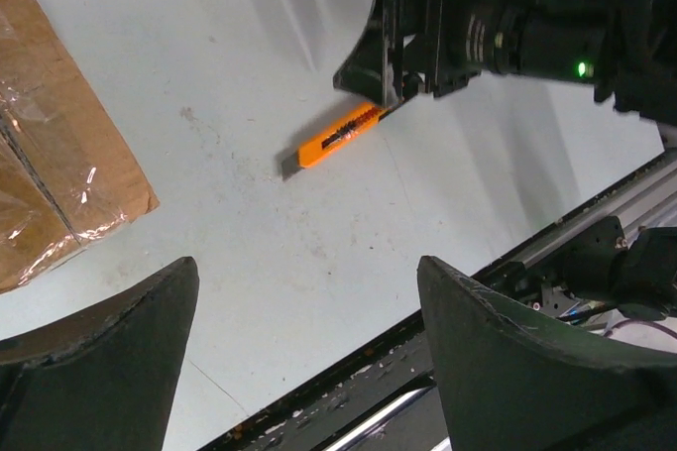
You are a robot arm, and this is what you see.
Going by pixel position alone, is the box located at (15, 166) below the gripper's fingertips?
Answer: No.
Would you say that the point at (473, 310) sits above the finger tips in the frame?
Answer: No.
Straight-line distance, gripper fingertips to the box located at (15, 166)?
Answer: It measures 126 millimeters.
